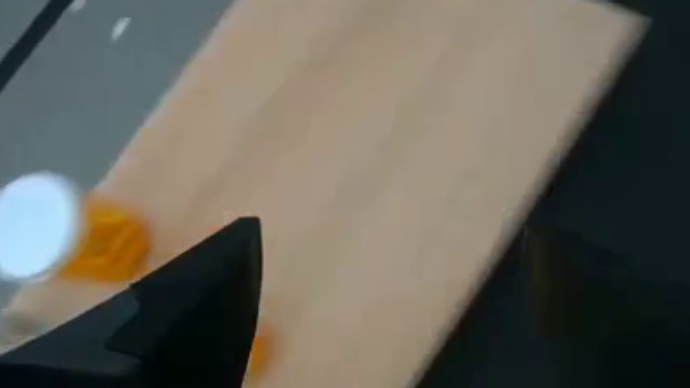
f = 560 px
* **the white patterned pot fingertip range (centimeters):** Not in the image.
